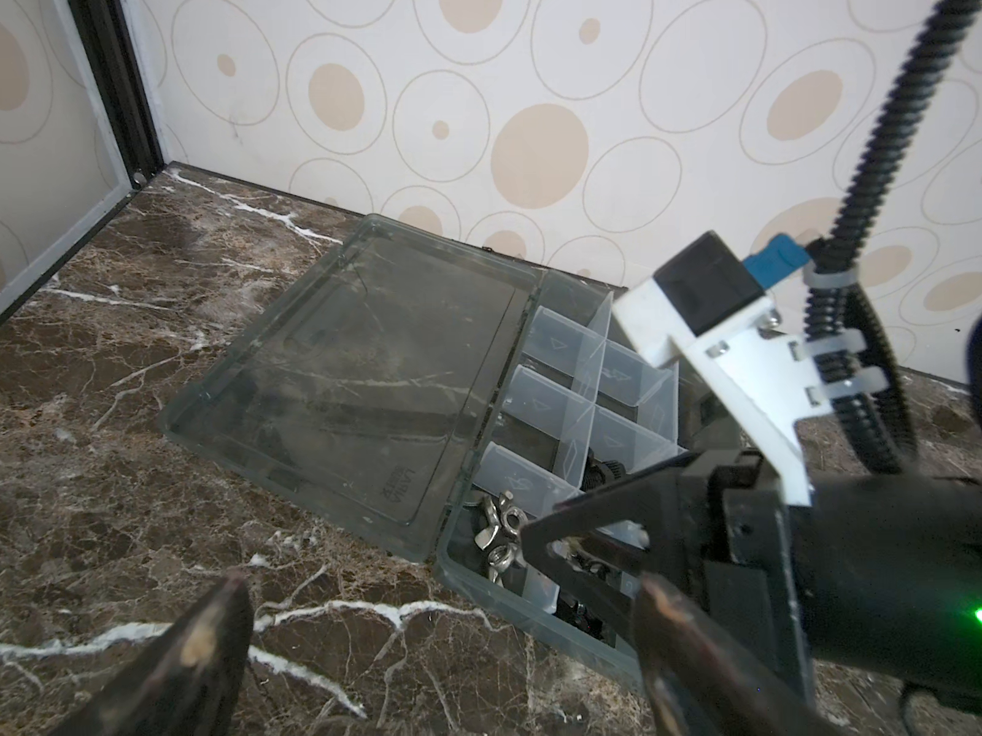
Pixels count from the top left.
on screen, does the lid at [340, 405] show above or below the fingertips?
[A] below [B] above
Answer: [B]
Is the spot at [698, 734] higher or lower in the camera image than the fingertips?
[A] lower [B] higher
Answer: [A]
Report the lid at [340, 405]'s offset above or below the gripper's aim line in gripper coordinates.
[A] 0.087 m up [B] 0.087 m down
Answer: [B]
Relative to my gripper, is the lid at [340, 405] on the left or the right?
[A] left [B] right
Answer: [A]
